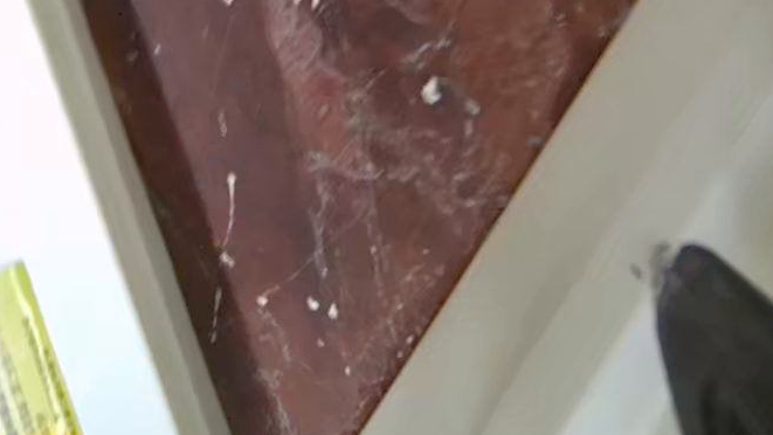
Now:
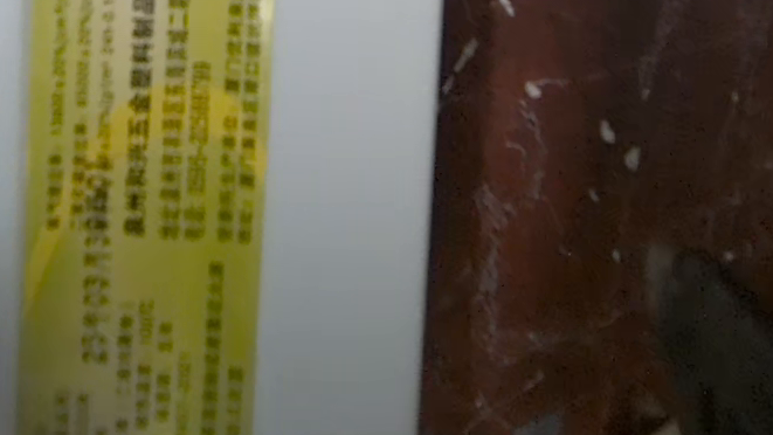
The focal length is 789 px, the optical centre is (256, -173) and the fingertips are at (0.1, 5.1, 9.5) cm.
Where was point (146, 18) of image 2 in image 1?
[4, 405]
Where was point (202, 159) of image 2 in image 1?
out of view
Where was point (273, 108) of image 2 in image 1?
[83, 422]
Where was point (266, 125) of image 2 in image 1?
[80, 430]
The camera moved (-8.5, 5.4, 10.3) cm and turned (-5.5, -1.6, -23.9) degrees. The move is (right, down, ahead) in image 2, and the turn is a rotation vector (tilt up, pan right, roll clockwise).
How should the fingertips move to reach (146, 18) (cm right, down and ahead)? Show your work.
Same point in image 1: (4, 405)
Lens distortion: small, but non-square pixels can throw off triangulation
Depth ≈ 9.7 cm
Right of the camera ≈ -1.3 cm
Down from the camera ≈ 2.2 cm
Offset = (right, down, depth) - fingertips = (-1.3, 2.2, 9.7) - (0.1, 5.1, 9.5) = (-1.4, -2.9, 0.2) cm
Between the fingers? no
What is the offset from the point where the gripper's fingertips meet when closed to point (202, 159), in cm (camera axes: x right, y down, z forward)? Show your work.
Same point in image 1: out of view, so can't triangulate
Depth ≈ 9.8 cm
Right of the camera ≈ -0.7 cm
Down from the camera ≈ 3.8 cm
Offset = (right, down, depth) - fingertips = (-0.7, 3.8, 9.8) - (0.1, 5.1, 9.5) = (-0.8, -1.3, 0.3) cm
Between the fingers? maybe
